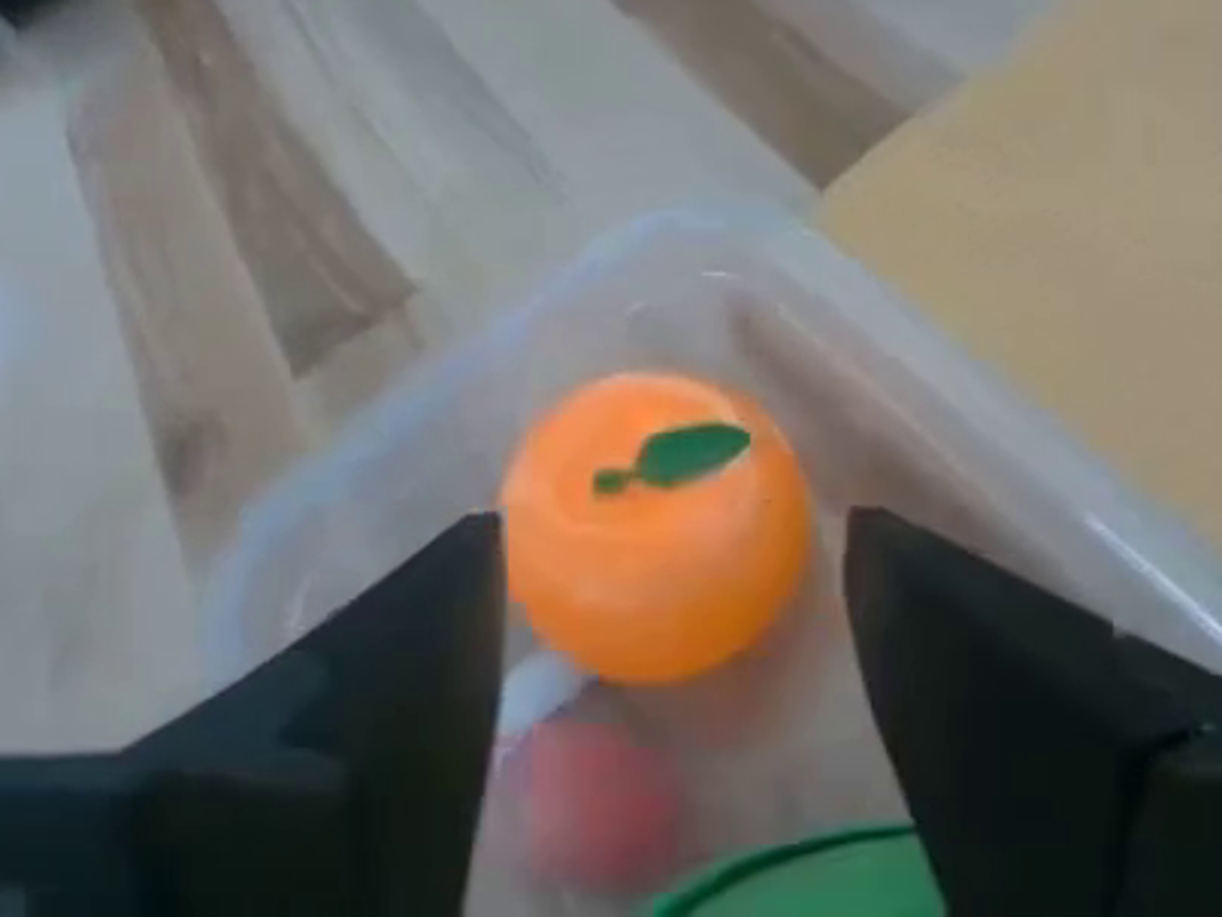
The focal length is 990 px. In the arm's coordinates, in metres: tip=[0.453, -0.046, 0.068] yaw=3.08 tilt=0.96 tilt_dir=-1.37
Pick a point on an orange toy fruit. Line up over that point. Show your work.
Orange toy fruit: at (651, 491)
Spot straight below the gripper: (800, 709)
Gap right in the picture: about -0.011 m
Gap up in the picture: about 0.023 m
Picture right, in the arm's axes = (cos(yaw), sin(yaw)) = (cos(3.08), sin(3.08)) = (-0.998, 0.062)
Picture up, in the arm's axes = (-sin(yaw), cos(yaw)) = (-0.062, -0.998)
Move = gap right * picture right + gap up * picture up = -0.011 * (-0.998, 0.062) + 0.023 * (-0.062, -0.998) = (0.010, -0.024) m
New position = tip + move = (0.453, -0.046) + (0.010, -0.024) = (0.463, -0.070) m
Distance to move = sqrt(0.010^2 + (-0.024)^2) = 0.026 m
Lined up already (within 0.02 m)? 0.026 >= 0.02, so no
